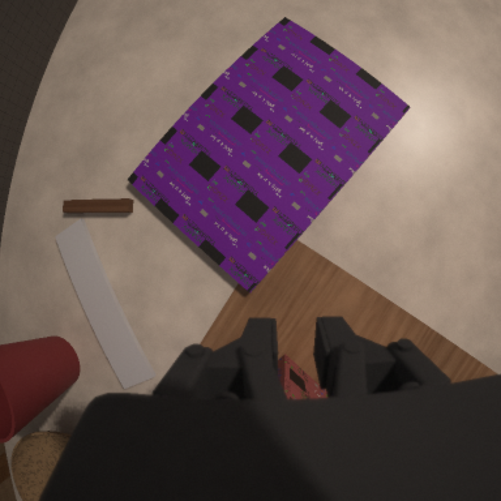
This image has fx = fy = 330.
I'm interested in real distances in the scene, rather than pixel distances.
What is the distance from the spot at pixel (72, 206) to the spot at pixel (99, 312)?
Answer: Roughly 10cm
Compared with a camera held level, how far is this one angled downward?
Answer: Roughly 84°
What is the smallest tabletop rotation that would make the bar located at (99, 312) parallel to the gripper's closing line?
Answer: Roughly 63°
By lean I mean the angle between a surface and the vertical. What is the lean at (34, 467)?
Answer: Roughly 66°
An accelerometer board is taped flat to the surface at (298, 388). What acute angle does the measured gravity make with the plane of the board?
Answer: Roughly 0°
